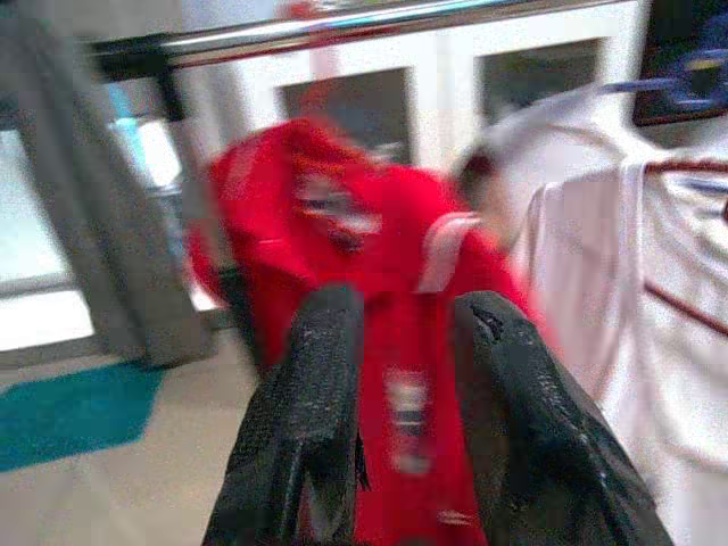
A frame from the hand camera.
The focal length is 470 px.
Input: How far do you reckon the spot at (518, 364) is from the spot at (622, 412)? Answer in mm. No need to be exact. Just the number.
Output: 509
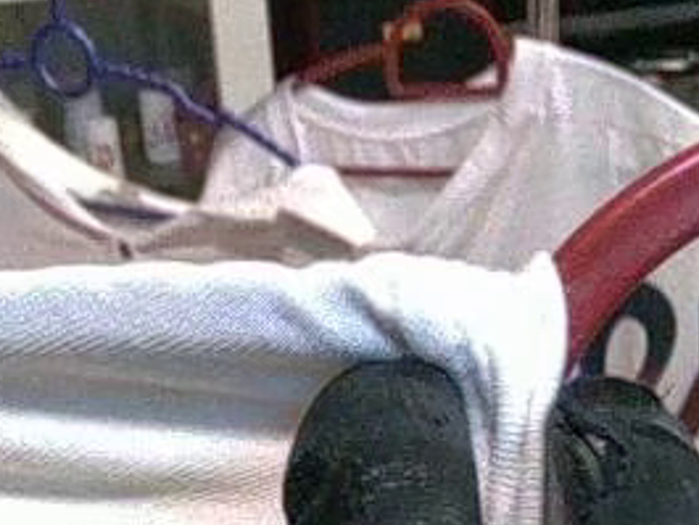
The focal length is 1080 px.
Input: How far do you reckon the spot at (88, 246) is from the spot at (270, 209)? Answer in mm. No need to be exact. Just the number.
Output: 118
